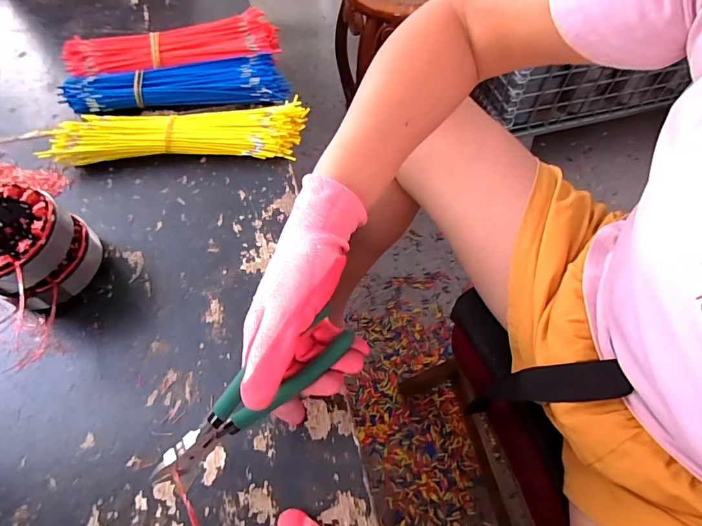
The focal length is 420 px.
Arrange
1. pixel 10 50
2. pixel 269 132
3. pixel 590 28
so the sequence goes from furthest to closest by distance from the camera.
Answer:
pixel 10 50 > pixel 269 132 > pixel 590 28

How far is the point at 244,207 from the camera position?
0.42 metres

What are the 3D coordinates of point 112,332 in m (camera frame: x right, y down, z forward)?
(-0.204, 0.059, 0.357)

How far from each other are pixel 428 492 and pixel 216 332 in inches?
24.51

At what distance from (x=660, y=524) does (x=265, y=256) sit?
1.293 ft

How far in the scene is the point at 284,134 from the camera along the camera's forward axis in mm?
454

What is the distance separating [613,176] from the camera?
117.4cm

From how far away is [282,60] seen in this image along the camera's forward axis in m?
1.41

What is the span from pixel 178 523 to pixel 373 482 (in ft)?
1.92

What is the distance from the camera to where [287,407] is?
0.29 meters

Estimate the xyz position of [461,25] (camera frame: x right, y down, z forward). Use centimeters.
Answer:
(7.9, -16.9, 29.7)

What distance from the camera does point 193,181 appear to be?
44.2 centimetres

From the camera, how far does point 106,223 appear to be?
16.32 inches

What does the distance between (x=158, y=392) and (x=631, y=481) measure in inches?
14.86

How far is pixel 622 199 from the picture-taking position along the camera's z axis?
3.649 ft

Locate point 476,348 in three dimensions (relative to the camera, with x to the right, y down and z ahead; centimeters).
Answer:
(16.0, 10.9, 53.1)

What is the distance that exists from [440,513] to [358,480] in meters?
0.58

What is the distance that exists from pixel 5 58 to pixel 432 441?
0.92 m

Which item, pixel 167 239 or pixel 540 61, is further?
pixel 167 239

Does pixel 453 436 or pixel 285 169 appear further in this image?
pixel 453 436

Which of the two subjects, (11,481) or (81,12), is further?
(81,12)

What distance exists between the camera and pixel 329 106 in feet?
4.45

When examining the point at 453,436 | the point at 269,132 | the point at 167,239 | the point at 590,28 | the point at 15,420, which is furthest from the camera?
the point at 453,436
